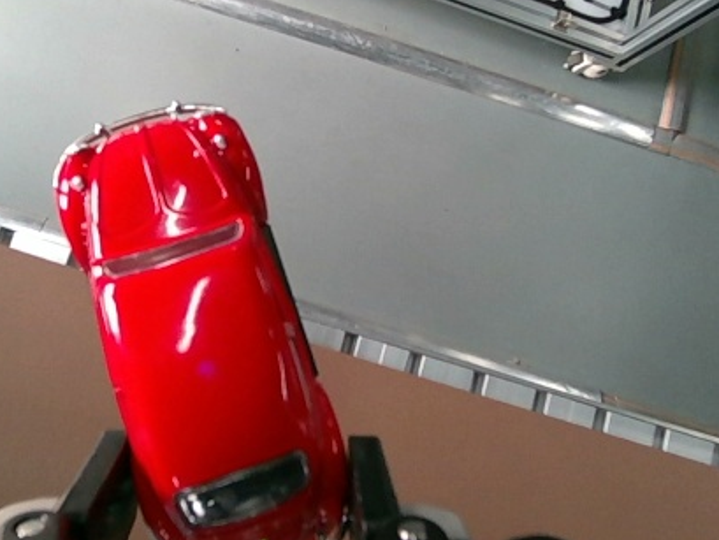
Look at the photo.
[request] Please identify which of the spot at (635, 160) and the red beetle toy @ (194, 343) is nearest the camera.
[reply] red beetle toy @ (194, 343)
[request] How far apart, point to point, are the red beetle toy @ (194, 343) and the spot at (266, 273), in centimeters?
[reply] 2.0
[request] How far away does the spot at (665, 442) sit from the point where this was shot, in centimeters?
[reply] 43.9
